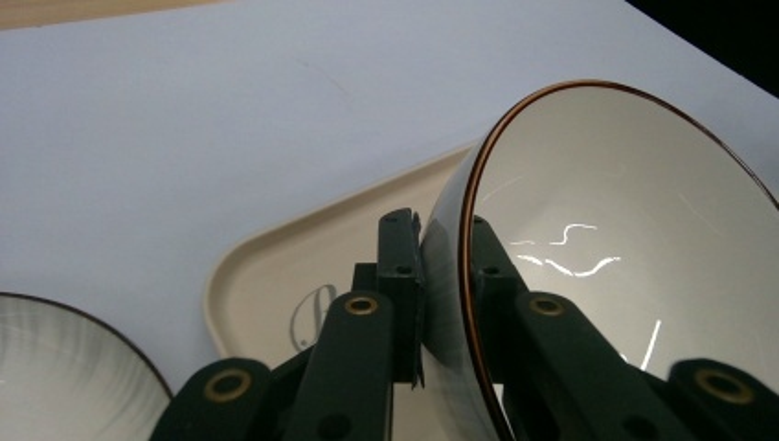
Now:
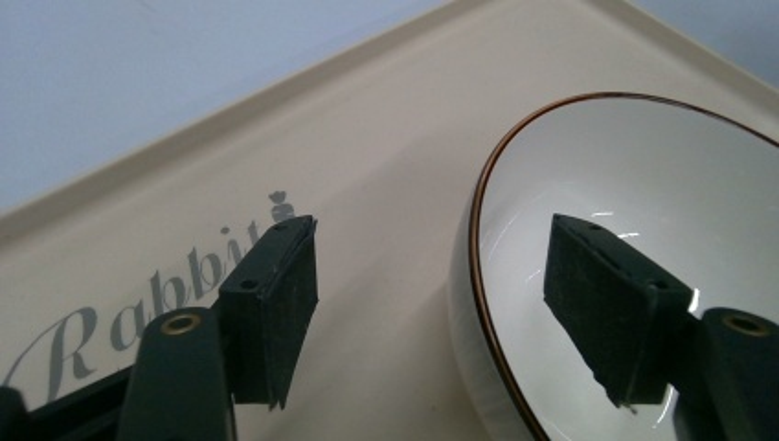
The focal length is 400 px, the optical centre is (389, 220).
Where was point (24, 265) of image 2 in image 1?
[294, 251]
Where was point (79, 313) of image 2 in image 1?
[326, 287]
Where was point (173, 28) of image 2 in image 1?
[363, 107]
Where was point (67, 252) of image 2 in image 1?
[316, 247]
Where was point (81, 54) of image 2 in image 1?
[308, 118]
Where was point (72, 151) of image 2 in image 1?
[309, 183]
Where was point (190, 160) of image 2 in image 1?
[383, 201]
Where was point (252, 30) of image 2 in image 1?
[413, 115]
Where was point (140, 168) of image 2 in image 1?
[358, 201]
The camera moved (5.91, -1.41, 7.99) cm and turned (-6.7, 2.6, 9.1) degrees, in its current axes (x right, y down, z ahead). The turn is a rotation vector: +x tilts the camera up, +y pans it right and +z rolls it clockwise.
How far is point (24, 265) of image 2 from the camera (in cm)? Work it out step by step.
Same point in image 1: (294, 251)
Lens distortion: small
Without the rotation = (294, 251) rotated by (6.7, -2.6, -9.1) degrees = (278, 221)
Parallax in x = 278 - 24 = 254 px
Pixels from centre = 278 - 389 = -111 px
Depth = (focal length · move right - pixels from centre · move ahead) / parallax = (400 · 5.91 - (-111) · 7.99) / 254 = (2364 - (-886.89)) / 254 = 3250.89 / 254 = 12.8 cm
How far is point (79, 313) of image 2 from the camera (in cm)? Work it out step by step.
Same point in image 1: (326, 287)
Lens distortion: small
Without the rotation = (326, 287) rotated by (6.7, -2.6, -9.1) degrees = (316, 251)
Parallax in x = 316 - 79 = 237 px
Pixels from centre = 316 - 389 = -73 px
Depth = (focal length · move right - pixels from centre · move ahead) / parallax = (400 · 5.91 - (-73) · 7.99) / 237 = (2364 - (-583.27)) / 237 = 2947.27 / 237 = 12.4 cm
